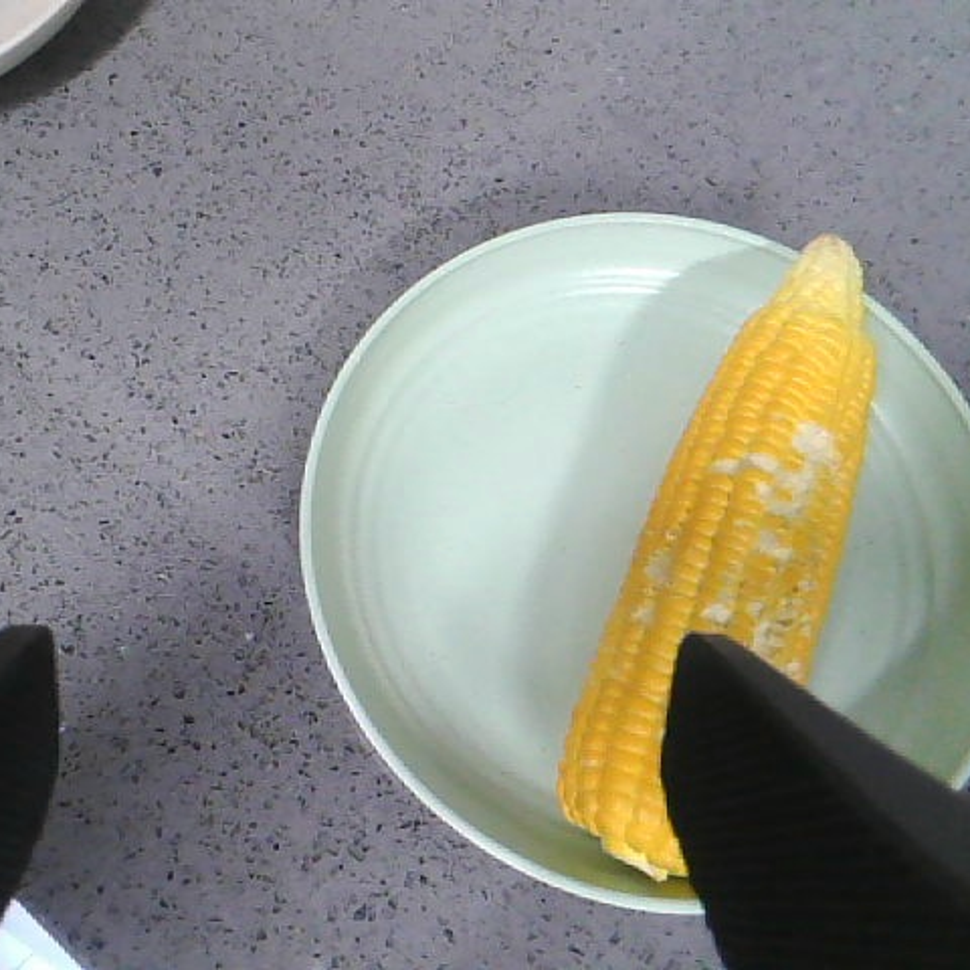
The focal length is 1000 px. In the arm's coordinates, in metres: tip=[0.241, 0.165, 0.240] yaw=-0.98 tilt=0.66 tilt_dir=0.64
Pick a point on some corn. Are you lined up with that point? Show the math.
Corn: at (738, 554)
Spot straight below the gripper: (376, 729)
Error right in the picture ≈ 0.082 m
Error up in the picture ≈ 0.039 m
Picture right, in the arm's axes = (cos(yaw), sin(yaw)) = (cos(-0.98), sin(-0.98)) = (0.557, -0.830)
Picture up, in the arm's axes = (-sin(yaw), cos(yaw)) = (0.830, 0.557)
Move = error right * picture right + error up * picture up = 0.082 * (0.557, -0.830) + 0.039 * (0.830, 0.557) = (0.078, -0.046) m
Target = tip + move = (0.241, 0.165) + (0.078, -0.046) = (0.319, 0.119) m
Distance to move = sqrt(0.078^2 + (-0.046)^2) = 0.091 m
Lined up (within 0.02 m)? 0.091 >= 0.02, so no
